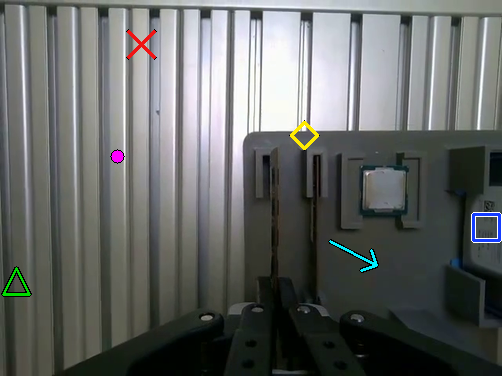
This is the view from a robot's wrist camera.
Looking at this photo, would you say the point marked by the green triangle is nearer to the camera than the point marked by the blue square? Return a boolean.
False
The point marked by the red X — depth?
0.238 meters.
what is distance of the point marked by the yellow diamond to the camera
0.237 meters.
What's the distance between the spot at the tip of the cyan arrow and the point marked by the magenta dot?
0.222 meters.
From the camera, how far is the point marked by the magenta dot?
0.243 meters.
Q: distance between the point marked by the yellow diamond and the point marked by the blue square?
0.144 meters.
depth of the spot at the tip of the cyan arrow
0.245 meters.
